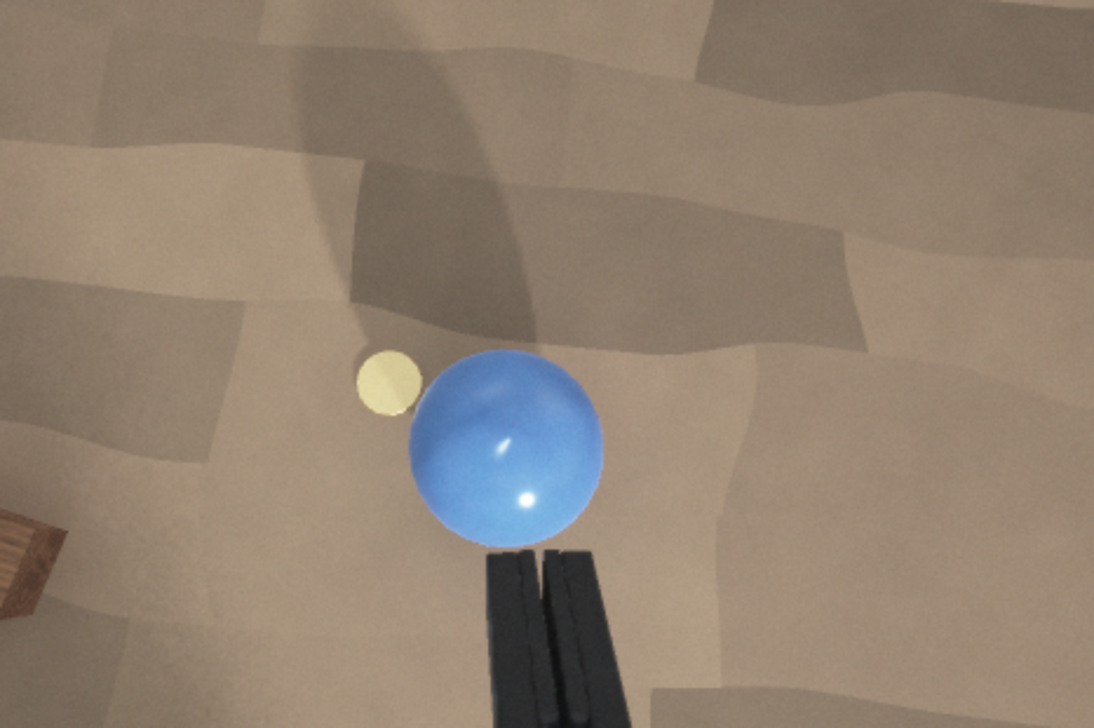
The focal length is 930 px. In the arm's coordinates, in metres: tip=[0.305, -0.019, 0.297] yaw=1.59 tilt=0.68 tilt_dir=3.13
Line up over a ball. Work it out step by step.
Ball: at (505, 447)
Where the gripper would land, going straight down: (466, 565)
Error right in the picture ≈ 0.011 m
Error up in the picture ≈ 0.035 m
Picture right, in the arm's axes = (cos(yaw), sin(yaw)) = (cos(1.59), sin(1.59)) = (-0.019, 1.000)
Picture up, in the arm's axes = (-sin(yaw), cos(yaw)) = (-1.000, -0.019)
Move = error right * picture right + error up * picture up = 0.011 * (-0.019, 1.000) + 0.035 * (-1.000, -0.019) = (-0.035, 0.010) m
Target = tip + move = (0.305, -0.019) + (-0.035, 0.010) = (0.270, -0.009) m
Distance to move = sqrt((-0.035)^2 + 0.010^2) = 0.036 m
Lined up already (within 0.02 m)? 0.036 >= 0.02, so no
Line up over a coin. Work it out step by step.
Coin: at (388, 383)
Where the gripper would land, going straight down: (466, 565)
Error right in the picture ≈ -0.028 m
Error up in the picture ≈ 0.068 m
Picture right, in the arm's axes = (cos(yaw), sin(yaw)) = (cos(1.59), sin(1.59)) = (-0.019, 1.000)
Picture up, in the arm's axes = (-sin(yaw), cos(yaw)) = (-1.000, -0.019)
Move = error right * picture right + error up * picture up = -0.028 * (-0.019, 1.000) + 0.068 * (-1.000, -0.019) = (-0.067, -0.029) m
Target = tip + move = (0.305, -0.019) + (-0.067, -0.029) = (0.238, -0.048) m
Distance to move = sqrt((-0.067)^2 + (-0.029)^2) = 0.073 m
Lined up already (within 0.02 m)? 0.073 >= 0.02, so no
